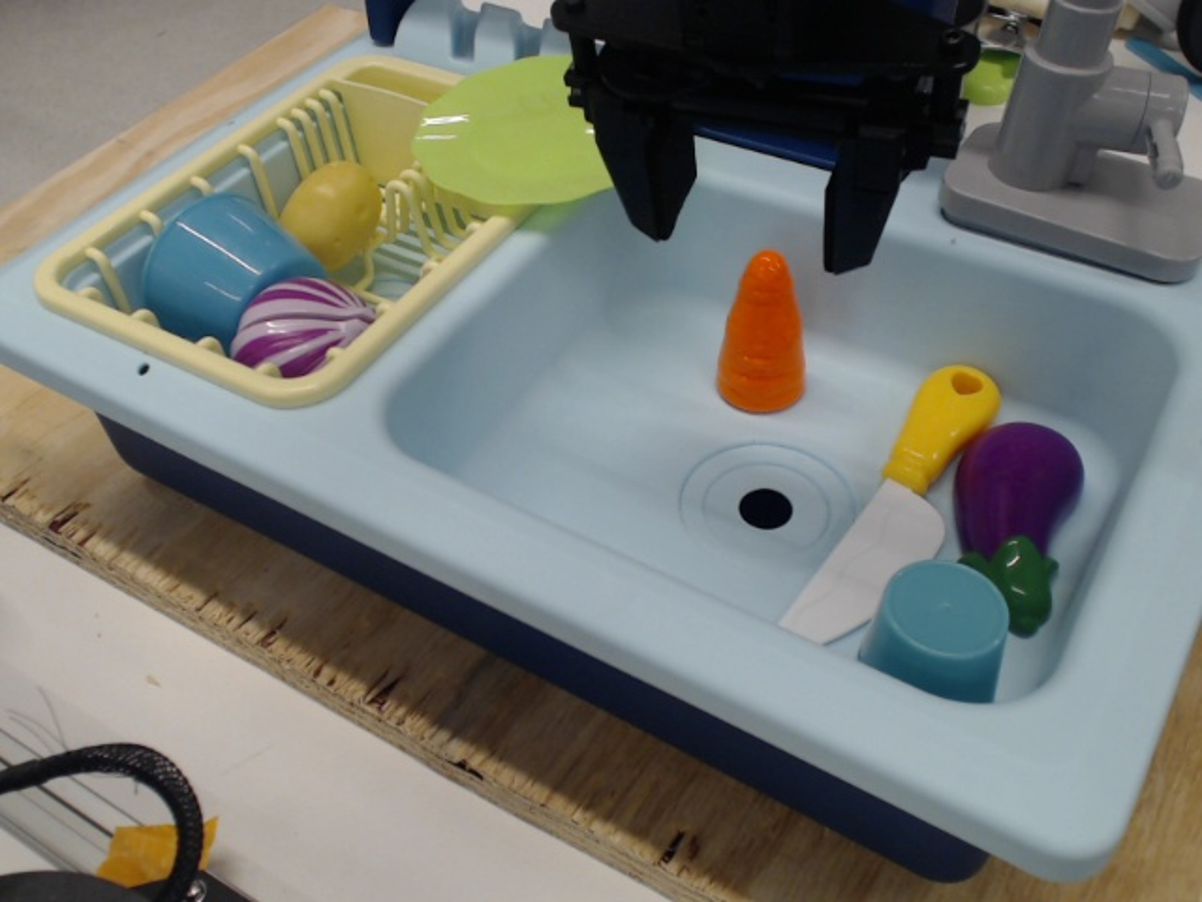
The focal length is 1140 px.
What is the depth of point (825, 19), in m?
0.261
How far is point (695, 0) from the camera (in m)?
0.250
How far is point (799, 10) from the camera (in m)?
0.250
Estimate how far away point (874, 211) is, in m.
0.278
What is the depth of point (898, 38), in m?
0.253
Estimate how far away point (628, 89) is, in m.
0.284
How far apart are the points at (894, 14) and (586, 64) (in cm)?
7.8
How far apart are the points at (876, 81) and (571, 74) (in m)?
0.078
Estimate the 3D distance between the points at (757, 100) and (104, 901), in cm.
24.2
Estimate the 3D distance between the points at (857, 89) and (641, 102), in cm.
5.2
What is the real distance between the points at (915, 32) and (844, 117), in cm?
2.5
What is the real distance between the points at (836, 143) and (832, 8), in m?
0.030
